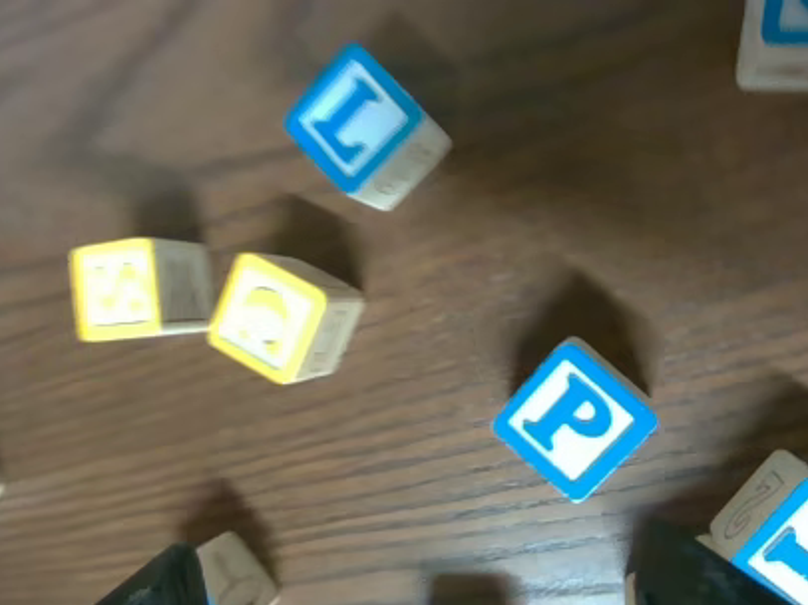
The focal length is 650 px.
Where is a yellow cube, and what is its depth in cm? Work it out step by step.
Pixel: (142, 277)
Edge pixels: (75, 294), (209, 280)
Size in pixels = sqrt((209 - 75)**2 + (294 - 280)**2) = 135 px
Real size ~ 4.2 cm
Distance = focal length * real size / size in pixels = 650 * 4.2 / 135 = 20.2 cm
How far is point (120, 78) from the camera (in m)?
0.231
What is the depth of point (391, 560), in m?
0.210
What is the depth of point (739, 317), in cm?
17.4
